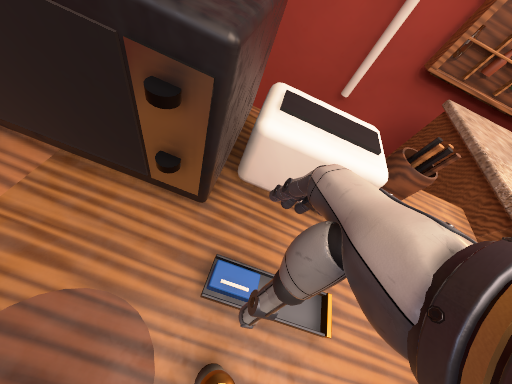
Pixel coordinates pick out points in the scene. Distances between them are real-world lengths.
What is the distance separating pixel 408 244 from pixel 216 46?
24.9cm

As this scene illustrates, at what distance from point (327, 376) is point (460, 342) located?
496mm

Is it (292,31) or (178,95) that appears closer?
(178,95)

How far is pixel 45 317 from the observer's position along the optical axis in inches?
12.62

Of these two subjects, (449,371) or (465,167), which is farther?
(465,167)

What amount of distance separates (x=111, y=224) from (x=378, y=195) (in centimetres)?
49.4

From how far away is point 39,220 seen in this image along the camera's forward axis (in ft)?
1.264

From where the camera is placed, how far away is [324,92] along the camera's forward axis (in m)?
1.847

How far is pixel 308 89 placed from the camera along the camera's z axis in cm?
186.1

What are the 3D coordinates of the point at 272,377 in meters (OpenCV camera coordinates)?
(0.031, 0.346, 0.370)

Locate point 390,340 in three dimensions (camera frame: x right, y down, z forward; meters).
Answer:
(0.044, 0.049, 0.065)

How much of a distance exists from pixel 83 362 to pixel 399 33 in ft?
7.234

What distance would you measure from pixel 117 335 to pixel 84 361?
0.155 ft

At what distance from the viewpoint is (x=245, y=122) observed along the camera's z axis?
733 millimetres

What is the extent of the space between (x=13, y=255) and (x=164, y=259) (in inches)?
9.63

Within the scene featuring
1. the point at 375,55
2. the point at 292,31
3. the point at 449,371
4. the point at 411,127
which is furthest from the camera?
the point at 411,127

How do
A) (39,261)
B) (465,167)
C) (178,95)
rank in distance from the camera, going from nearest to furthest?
1. (178,95)
2. (39,261)
3. (465,167)

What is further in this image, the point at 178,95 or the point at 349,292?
the point at 349,292

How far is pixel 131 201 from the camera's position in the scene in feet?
1.502

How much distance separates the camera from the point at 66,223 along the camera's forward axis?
0.396 metres

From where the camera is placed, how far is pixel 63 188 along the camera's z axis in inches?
16.85

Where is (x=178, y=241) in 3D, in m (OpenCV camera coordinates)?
(-0.173, 0.111, 0.444)

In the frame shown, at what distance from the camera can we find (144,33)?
223 millimetres
